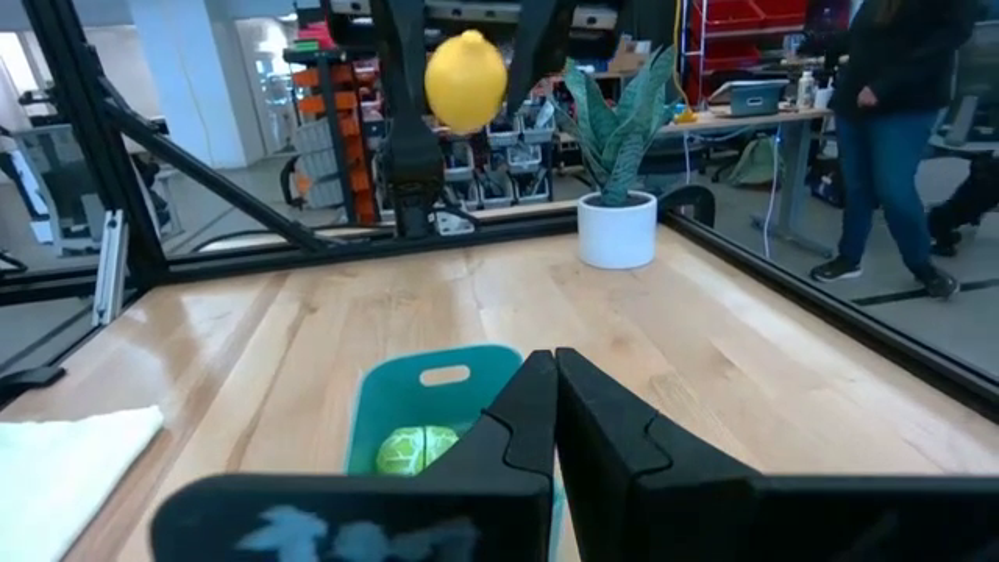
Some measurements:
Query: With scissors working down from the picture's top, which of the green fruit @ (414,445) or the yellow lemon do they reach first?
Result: the yellow lemon
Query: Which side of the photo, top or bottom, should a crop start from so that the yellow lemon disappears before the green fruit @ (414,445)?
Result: top
